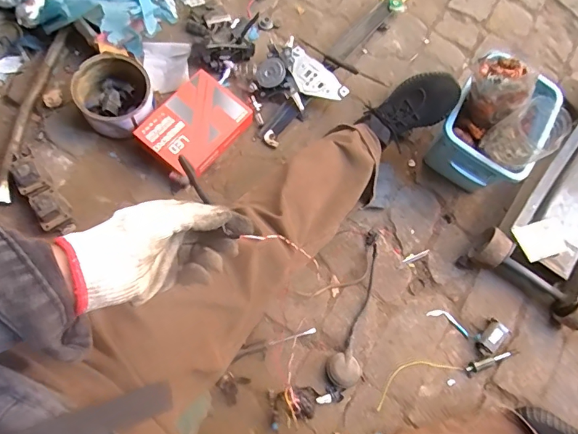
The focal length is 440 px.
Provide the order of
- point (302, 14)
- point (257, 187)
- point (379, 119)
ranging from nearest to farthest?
point (257, 187) < point (379, 119) < point (302, 14)

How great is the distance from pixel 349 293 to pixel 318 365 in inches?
6.24

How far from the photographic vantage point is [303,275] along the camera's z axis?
3.011ft

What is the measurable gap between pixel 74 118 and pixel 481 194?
3.023ft

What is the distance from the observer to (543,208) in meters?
0.937

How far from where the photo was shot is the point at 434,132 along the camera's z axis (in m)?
1.029

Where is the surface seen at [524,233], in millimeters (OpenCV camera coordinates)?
(481, 33, 907)

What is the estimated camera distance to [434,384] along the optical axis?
885 millimetres

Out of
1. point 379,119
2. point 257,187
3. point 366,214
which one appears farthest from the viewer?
point 366,214

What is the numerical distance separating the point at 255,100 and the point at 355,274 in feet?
1.472

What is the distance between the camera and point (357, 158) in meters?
0.837

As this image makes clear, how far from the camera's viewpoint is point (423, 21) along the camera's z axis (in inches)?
44.47

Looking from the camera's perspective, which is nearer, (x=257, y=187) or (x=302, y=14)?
(x=257, y=187)

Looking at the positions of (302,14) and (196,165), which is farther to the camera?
(302,14)

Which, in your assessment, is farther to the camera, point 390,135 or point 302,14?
point 302,14

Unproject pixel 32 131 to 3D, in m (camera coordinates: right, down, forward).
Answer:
(-0.541, -0.180, 0.940)

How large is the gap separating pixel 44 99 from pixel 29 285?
779 millimetres

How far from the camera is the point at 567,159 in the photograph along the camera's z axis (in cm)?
93.7

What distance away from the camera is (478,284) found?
959 mm

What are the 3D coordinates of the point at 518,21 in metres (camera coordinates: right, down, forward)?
(0.601, -0.511, 1.164)

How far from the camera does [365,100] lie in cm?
103.7

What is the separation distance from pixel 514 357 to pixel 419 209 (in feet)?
1.174

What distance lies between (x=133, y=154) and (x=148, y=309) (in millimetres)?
546
